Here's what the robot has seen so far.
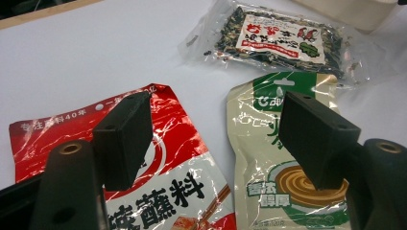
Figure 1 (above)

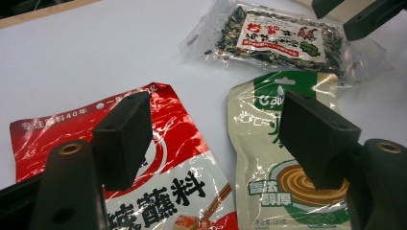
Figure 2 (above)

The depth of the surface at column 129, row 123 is 0.082 m.
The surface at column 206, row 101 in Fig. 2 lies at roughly 0.241 m from the camera.
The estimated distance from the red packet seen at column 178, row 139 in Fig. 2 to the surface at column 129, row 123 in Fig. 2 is 0.123 m.
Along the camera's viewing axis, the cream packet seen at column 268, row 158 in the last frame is 0.188 m out.
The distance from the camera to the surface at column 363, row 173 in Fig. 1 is 0.066 m.
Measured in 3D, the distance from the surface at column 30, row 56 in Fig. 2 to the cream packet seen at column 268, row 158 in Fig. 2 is 0.327 m.
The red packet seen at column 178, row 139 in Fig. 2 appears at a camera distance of 0.203 m.
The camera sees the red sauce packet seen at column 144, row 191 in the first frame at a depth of 0.172 m.
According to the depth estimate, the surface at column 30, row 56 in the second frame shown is 0.277 m from the camera.
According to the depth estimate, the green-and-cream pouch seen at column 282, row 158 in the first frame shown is 0.189 m from the camera.
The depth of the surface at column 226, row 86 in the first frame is 0.260 m.
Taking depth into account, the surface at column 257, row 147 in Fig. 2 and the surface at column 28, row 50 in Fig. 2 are 0.328 m apart.
